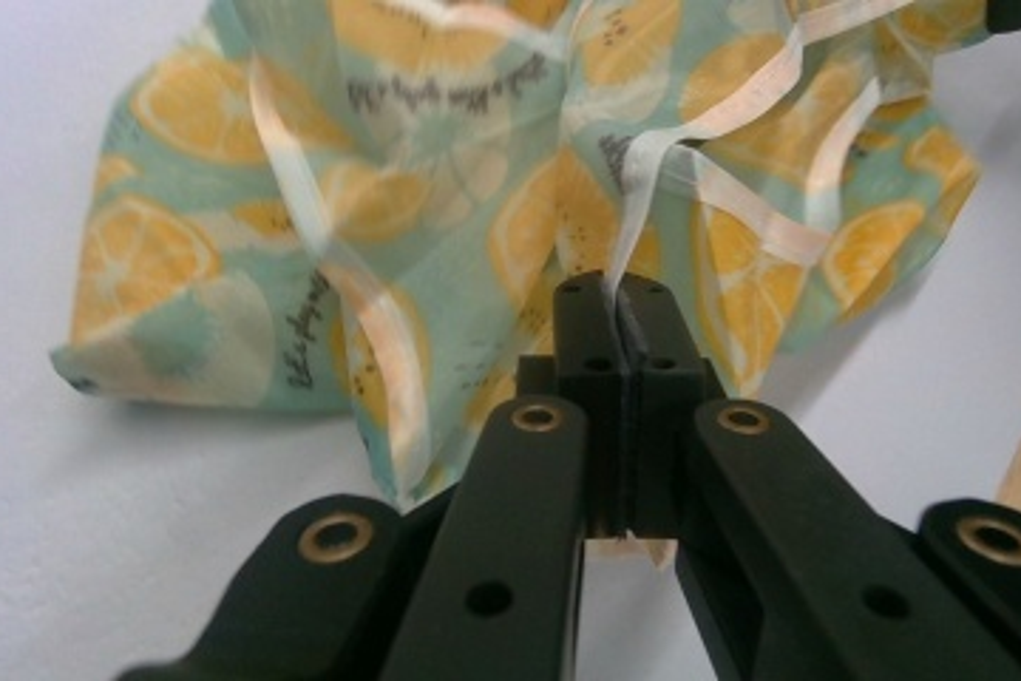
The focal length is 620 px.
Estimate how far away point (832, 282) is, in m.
0.190
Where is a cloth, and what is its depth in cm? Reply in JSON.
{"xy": [389, 160], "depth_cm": 13.4}
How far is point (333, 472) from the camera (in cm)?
15.3
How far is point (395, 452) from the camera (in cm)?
12.4
